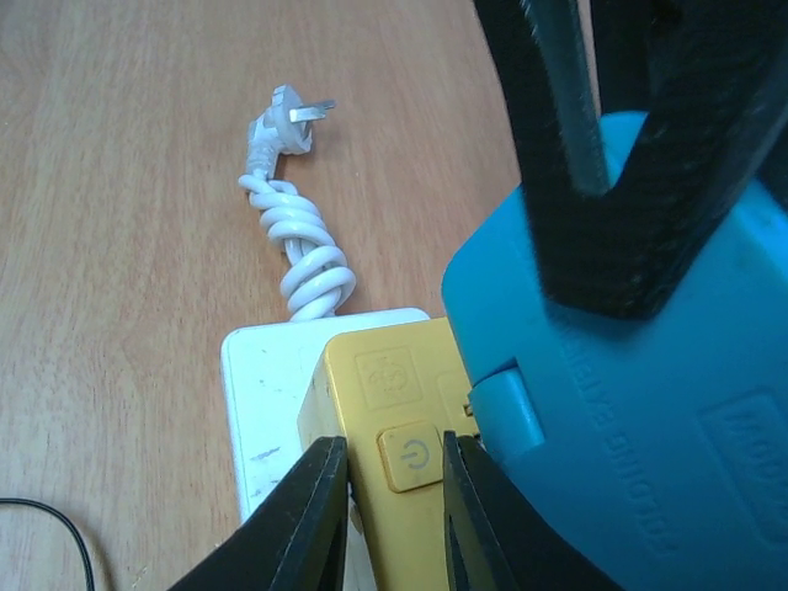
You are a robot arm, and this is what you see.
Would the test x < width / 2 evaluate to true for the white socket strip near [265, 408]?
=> Yes.
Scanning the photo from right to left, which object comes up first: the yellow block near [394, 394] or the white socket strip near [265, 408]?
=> The yellow block.
